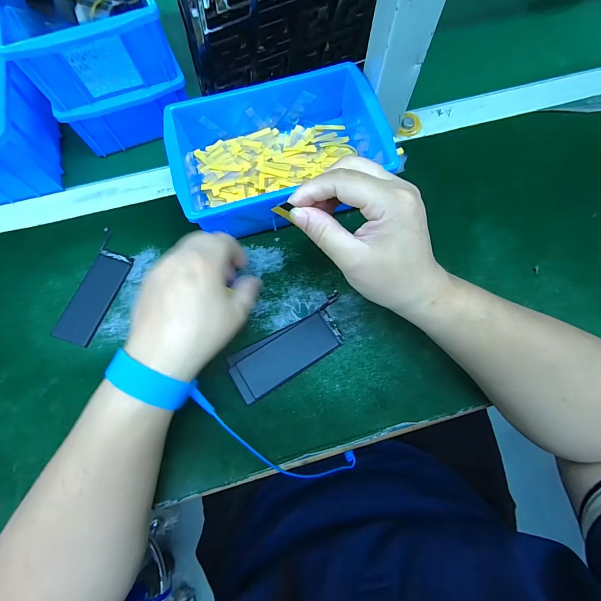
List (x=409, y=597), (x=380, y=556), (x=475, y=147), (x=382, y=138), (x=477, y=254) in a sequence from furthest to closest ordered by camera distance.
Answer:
(x=475, y=147)
(x=477, y=254)
(x=382, y=138)
(x=380, y=556)
(x=409, y=597)

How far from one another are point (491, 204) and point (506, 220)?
2.4 cm

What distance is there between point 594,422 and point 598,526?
73 mm

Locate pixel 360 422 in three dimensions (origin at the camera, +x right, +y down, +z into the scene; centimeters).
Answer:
(5.2, 10.6, 26.6)

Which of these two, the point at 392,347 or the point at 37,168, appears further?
the point at 37,168

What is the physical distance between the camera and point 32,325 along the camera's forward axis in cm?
29.4

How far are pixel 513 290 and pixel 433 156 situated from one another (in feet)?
0.58

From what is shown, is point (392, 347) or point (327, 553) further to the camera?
point (392, 347)

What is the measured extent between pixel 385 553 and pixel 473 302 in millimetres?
196

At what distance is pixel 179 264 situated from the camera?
218 mm

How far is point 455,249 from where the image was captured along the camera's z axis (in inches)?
12.49

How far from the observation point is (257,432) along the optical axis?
0.861ft

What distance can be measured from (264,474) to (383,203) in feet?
0.75

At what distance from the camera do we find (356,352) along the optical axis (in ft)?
0.94

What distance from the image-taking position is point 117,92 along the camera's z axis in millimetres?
307

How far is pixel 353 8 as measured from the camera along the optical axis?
1.027 ft

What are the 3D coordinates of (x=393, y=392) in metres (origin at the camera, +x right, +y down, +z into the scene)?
(0.083, 0.082, 0.273)

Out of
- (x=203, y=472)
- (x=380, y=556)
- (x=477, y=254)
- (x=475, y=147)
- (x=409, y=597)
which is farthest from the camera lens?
(x=475, y=147)

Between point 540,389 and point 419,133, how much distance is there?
0.997 ft

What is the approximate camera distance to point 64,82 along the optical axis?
0.28 metres

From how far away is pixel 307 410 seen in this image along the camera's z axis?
0.27 metres

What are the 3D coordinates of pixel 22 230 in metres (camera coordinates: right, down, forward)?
(-0.298, -0.075, 0.329)

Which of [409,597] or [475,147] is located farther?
[475,147]
